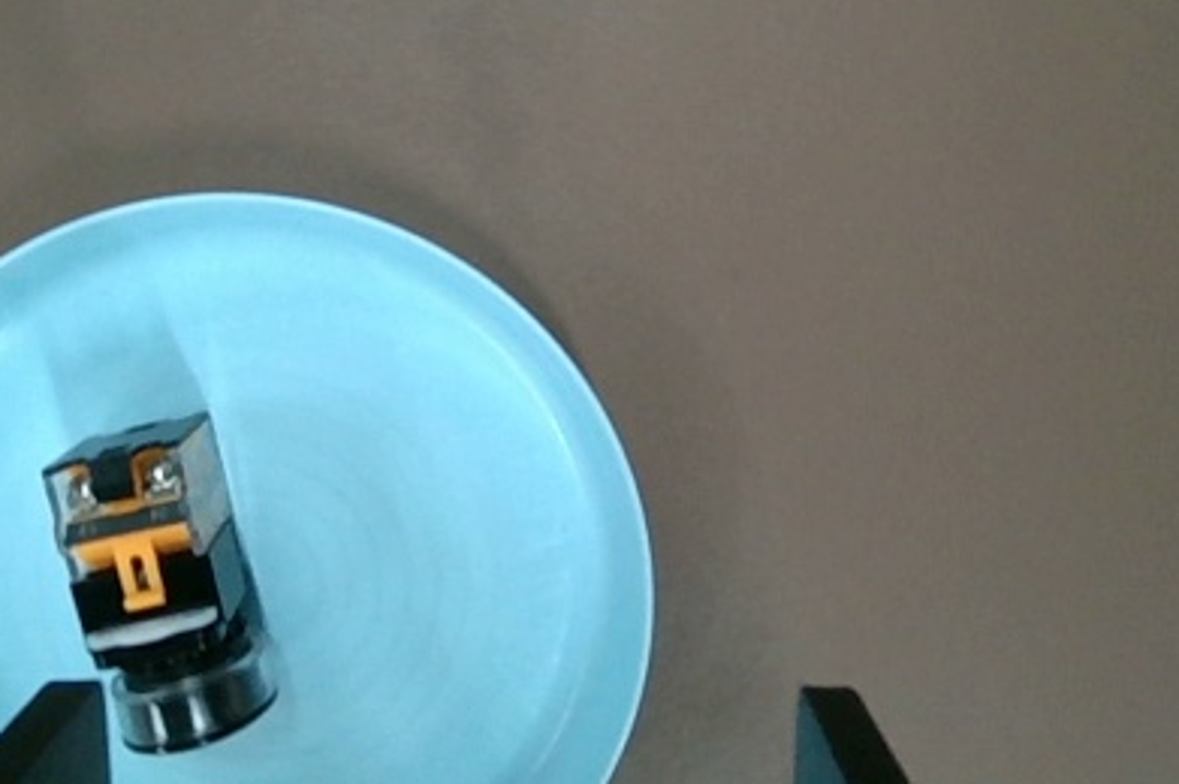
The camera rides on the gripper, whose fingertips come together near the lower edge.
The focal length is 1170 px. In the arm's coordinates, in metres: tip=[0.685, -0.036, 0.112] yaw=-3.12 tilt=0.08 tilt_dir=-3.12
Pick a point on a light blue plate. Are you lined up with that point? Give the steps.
Light blue plate: at (444, 538)
Spot straight below the gripper: (445, 531)
Offset right in the image ≈ 0.000 m
Offset up in the image ≈ -0.001 m
Image right, in the arm's axes = (cos(yaw), sin(yaw)) = (cos(-3.12), sin(-3.12)) = (-1.000, -0.022)
Image up, in the arm's axes = (-sin(yaw), cos(yaw)) = (0.022, -1.000)
Move = offset right · image right + offset up · image up = 0.000 · (-1.000, -0.022) + (-0.001) · (0.022, -1.000) = (0.000, 0.001) m
Goal = tip + move = (0.685, -0.036) + (0.000, 0.001) = (0.685, -0.035) m
Distance to move = √(0.000² + 0.001²) = 0.001 m
Lined up (within 0.02 m)? 0.001 < 0.02, so yes
